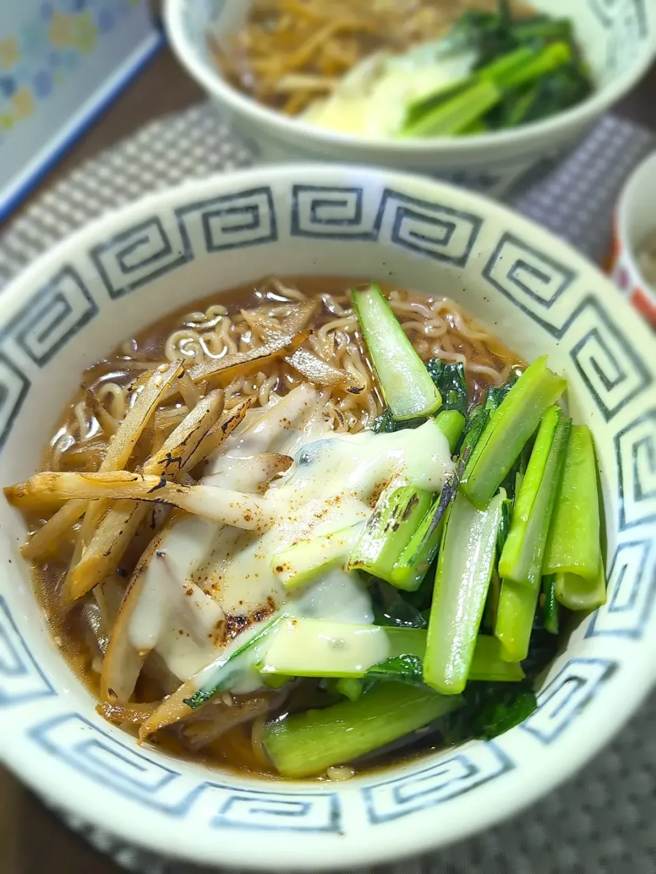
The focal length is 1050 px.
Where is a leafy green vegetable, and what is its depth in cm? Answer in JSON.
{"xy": [350, 728], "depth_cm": 29.2}
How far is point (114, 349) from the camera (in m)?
0.359
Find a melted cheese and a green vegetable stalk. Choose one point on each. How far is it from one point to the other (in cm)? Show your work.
Melted cheese: at (297, 513), depth ≈ 30.6 cm
Green vegetable stalk: at (460, 593), depth ≈ 28.8 cm
Difference in the image plane ≈ 5.0 cm
Depth difference = 30.6 - 28.8 = 1.8 cm
Distance = √(difference in the image plane² + depth difference²) = √(5.0² + 1.8²) = 5.3 cm
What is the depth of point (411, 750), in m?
0.296
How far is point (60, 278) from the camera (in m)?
0.332
